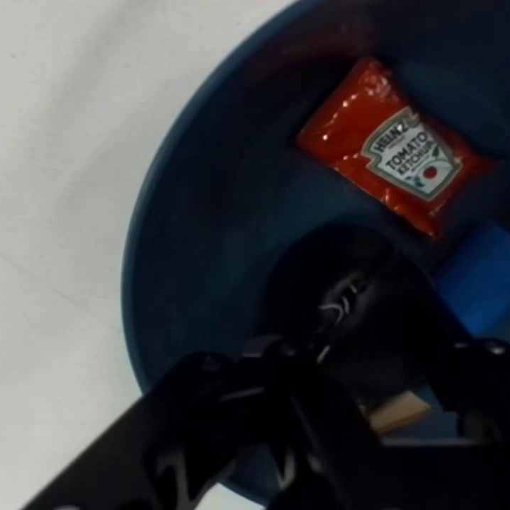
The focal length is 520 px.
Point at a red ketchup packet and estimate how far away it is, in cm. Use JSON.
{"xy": [387, 153], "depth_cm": 17.6}
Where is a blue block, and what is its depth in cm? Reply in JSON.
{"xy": [486, 277], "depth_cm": 19.0}
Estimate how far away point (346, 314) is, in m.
0.159
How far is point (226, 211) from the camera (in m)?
0.179
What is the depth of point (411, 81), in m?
0.170
